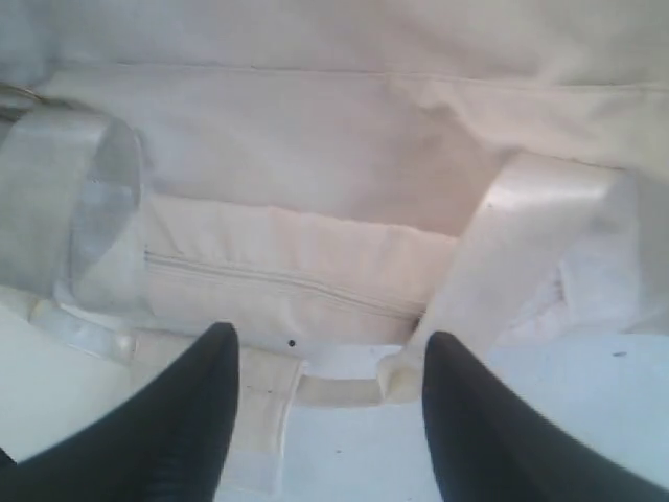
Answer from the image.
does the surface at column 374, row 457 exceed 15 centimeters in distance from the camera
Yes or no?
Yes.
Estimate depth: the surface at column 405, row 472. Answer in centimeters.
It's 32.5 centimeters away.
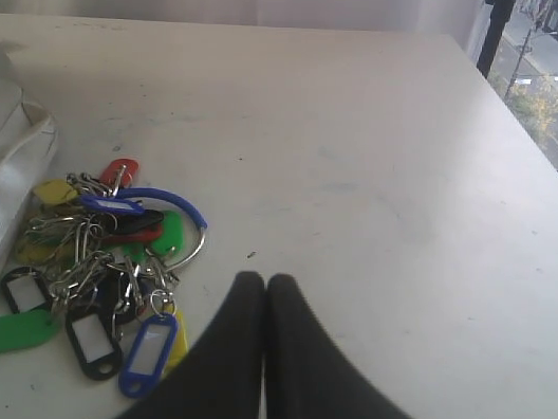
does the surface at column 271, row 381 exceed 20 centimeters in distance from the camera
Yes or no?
No.
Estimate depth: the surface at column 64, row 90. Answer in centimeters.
It's 52.0 centimeters away.
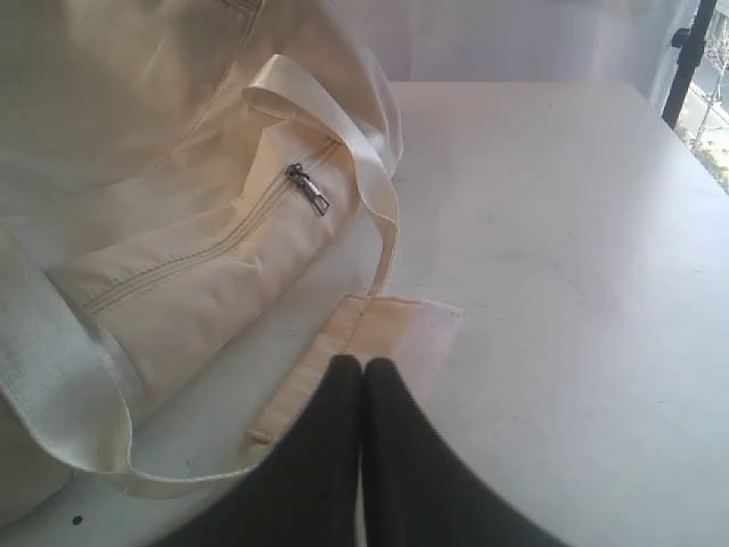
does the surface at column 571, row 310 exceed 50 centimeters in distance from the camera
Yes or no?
No.
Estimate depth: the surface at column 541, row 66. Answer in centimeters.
It's 74.4 centimeters away.
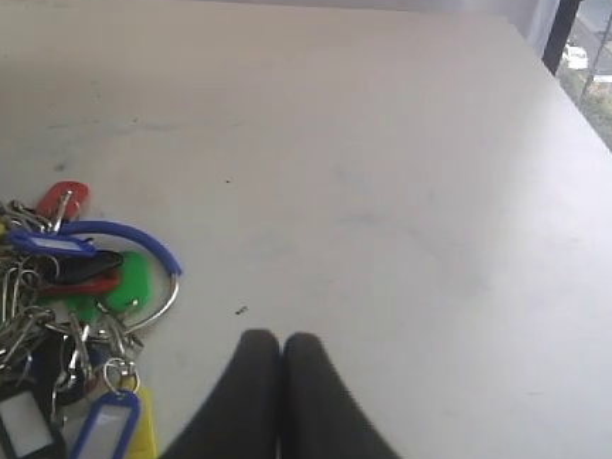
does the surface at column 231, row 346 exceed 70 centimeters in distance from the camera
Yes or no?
No.
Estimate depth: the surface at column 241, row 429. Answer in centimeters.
It's 8.5 centimeters away.
